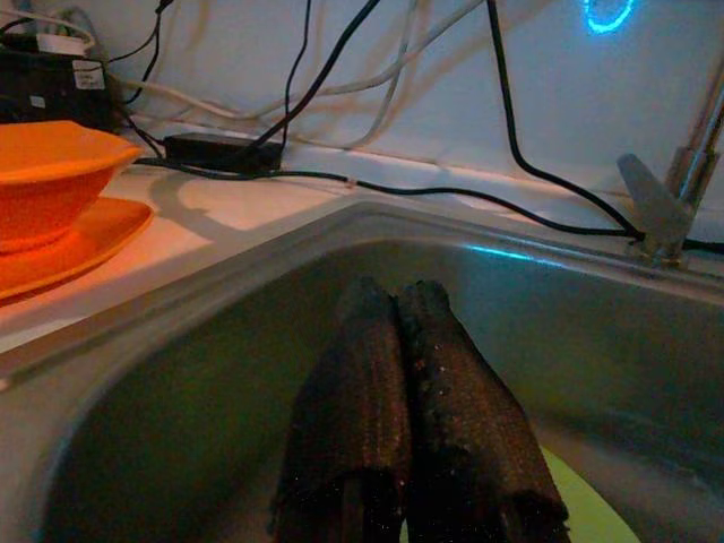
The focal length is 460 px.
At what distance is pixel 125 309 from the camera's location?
0.225 meters

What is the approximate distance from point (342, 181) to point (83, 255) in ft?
0.890

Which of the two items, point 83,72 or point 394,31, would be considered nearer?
point 394,31

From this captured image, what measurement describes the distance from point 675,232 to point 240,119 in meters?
0.449

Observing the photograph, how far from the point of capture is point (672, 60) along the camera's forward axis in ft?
1.117

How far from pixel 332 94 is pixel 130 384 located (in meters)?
0.361

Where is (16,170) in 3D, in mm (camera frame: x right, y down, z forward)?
(-167, -48, 218)

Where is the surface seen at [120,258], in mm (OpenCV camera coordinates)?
(-153, -7, 286)

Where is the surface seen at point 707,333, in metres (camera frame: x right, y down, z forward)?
(0.238, 0.044, 0.306)

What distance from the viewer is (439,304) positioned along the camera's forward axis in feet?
0.274

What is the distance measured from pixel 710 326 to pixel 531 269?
122 mm

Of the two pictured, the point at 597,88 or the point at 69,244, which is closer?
the point at 69,244

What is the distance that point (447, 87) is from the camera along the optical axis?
16.76 inches

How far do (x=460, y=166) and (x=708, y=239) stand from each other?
0.719ft

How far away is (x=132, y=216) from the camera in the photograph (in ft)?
1.006

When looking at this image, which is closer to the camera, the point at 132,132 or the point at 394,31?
the point at 394,31

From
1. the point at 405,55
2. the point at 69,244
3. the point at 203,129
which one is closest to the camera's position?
the point at 69,244

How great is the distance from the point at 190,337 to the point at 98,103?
510 millimetres

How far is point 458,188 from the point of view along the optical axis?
44.3cm

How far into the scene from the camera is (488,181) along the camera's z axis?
0.431 metres

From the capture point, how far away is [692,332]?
31.0 centimetres

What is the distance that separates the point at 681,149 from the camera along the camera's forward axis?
331 millimetres

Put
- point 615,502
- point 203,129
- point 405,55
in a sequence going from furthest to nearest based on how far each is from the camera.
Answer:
1. point 203,129
2. point 405,55
3. point 615,502
